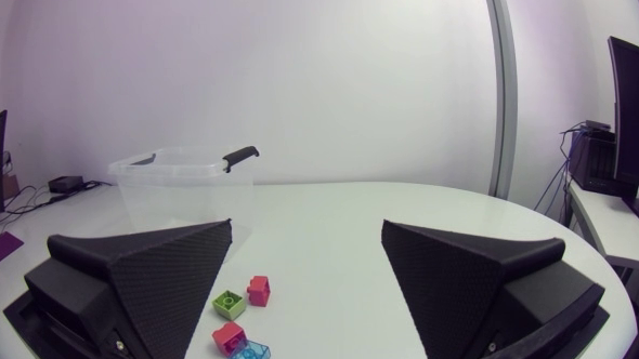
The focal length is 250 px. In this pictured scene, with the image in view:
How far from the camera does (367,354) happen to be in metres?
0.216

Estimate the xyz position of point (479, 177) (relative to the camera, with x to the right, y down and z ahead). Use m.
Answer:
(0.637, 0.003, 0.835)

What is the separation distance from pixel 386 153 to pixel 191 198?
635 millimetres

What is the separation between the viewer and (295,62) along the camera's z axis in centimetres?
70.2

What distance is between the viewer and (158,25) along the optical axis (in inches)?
24.69

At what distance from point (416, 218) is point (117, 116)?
1108mm

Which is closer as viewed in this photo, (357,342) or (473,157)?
(357,342)

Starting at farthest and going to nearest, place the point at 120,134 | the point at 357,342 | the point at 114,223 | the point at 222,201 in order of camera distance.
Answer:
the point at 120,134
the point at 114,223
the point at 222,201
the point at 357,342

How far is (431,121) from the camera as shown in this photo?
767 mm

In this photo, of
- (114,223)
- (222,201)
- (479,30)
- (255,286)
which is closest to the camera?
(255,286)

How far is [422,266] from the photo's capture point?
0.239ft

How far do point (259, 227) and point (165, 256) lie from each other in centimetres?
47.6

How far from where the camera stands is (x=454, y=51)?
2.259 ft

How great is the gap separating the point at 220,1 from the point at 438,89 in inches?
31.68

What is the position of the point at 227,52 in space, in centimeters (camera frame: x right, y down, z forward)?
(-29.5, -41.0, 68.3)

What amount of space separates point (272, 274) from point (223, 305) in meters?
0.104

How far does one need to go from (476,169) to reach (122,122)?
55.57 inches

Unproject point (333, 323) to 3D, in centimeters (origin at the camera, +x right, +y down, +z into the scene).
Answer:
(1.8, 17.8, 26.6)

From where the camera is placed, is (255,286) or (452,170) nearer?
(255,286)

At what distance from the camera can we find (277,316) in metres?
0.279

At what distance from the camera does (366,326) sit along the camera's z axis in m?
0.258

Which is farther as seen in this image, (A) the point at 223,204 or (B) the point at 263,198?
(B) the point at 263,198

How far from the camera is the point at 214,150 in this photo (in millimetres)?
478
